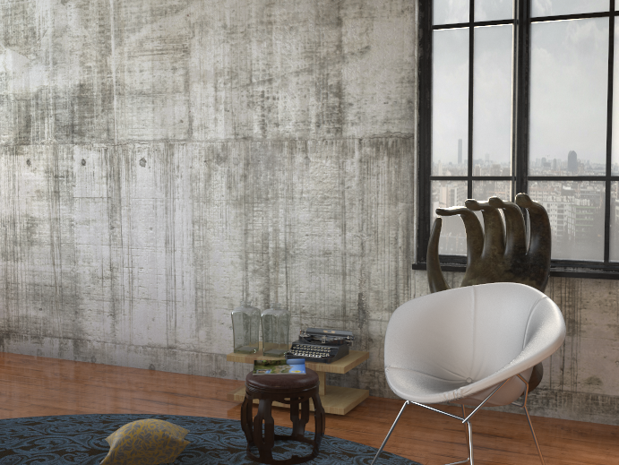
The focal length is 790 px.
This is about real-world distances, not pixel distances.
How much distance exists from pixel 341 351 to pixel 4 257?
3446 mm

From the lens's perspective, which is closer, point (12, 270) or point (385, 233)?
point (385, 233)

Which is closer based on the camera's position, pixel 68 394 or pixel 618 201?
pixel 618 201

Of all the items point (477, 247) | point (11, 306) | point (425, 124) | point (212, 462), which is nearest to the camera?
point (212, 462)

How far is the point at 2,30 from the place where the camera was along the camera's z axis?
6.92 m

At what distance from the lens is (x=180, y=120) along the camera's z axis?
624 cm

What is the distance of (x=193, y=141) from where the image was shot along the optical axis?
6199 mm

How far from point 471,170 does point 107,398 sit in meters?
3.03

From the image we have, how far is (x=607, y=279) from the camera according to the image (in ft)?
16.5

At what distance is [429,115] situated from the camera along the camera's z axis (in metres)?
5.51

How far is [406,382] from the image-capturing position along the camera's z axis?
3.88m

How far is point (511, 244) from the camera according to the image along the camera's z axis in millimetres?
4804

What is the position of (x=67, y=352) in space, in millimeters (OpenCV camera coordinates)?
(-2089, 1036, 6873)

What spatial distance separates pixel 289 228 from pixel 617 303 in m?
2.33

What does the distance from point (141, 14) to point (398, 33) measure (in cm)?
216

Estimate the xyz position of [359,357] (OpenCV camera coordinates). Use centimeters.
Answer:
(34, 85, 542)

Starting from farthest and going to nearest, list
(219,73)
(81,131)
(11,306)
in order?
1. (11,306)
2. (81,131)
3. (219,73)

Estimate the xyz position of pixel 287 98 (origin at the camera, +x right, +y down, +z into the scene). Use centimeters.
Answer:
(-17, -99, 584)

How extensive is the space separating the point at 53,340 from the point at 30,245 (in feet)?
2.80

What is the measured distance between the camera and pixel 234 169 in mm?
6071

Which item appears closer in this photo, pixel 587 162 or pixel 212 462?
pixel 212 462

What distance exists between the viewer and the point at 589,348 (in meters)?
5.10

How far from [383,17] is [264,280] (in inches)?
83.3
